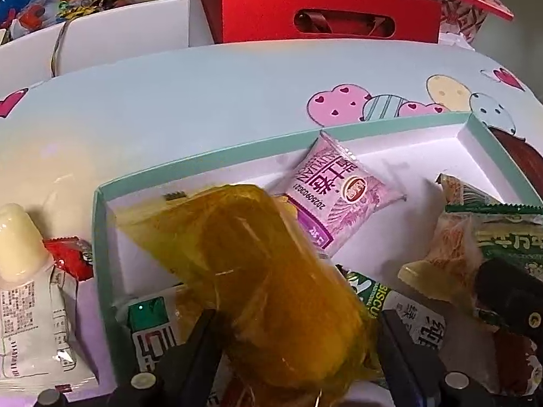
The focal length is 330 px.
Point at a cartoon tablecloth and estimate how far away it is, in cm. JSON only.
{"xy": [189, 102], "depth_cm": 24.3}
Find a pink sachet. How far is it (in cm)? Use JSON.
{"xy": [342, 198], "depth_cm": 16.9}
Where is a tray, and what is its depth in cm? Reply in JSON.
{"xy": [477, 129], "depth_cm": 24.9}
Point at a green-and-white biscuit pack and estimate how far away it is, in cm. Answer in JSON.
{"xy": [149, 331], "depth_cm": 13.1}
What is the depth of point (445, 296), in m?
0.16
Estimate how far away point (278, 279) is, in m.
0.09
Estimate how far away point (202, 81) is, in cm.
25.9
